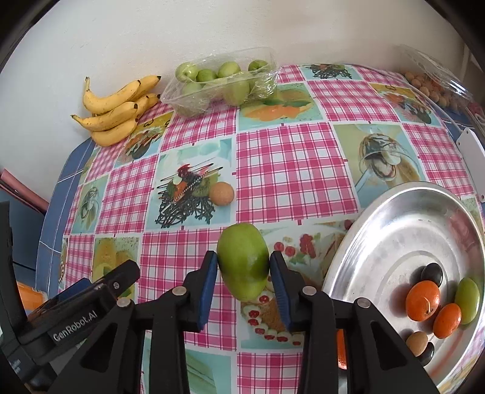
If the camera stays put, does the metal bowl located at (x=376, y=249) need to go right or left to end up horizontally centred?
1. left 2. right
1.
Which direction, right or left, gets the green pear-shaped fruit located at (x=243, y=256) over to the metal bowl located at (x=376, y=249)?
1. right 2. left
1.
Is the green pear-shaped fruit located at (x=243, y=256) skinnier than 2 centimetres?
1. No 2. Yes
1.
